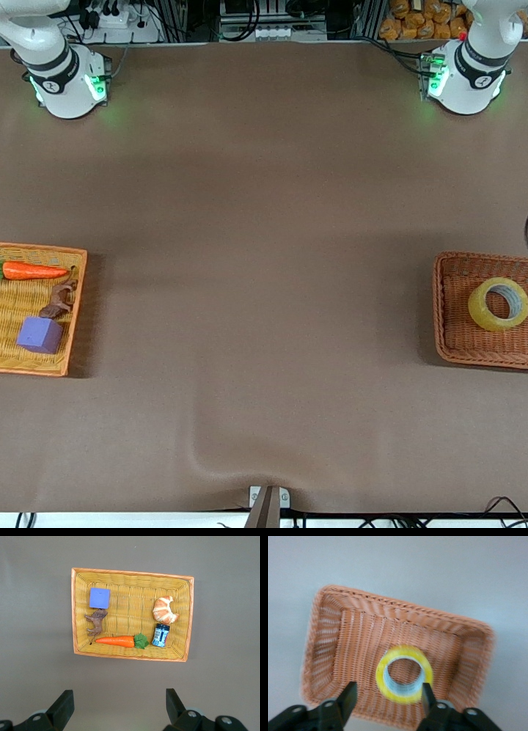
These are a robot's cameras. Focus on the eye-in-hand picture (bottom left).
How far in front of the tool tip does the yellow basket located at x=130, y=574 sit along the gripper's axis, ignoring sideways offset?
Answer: ~356 mm
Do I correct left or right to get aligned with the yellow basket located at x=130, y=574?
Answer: right
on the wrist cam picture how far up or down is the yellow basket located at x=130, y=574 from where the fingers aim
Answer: up: 209 mm
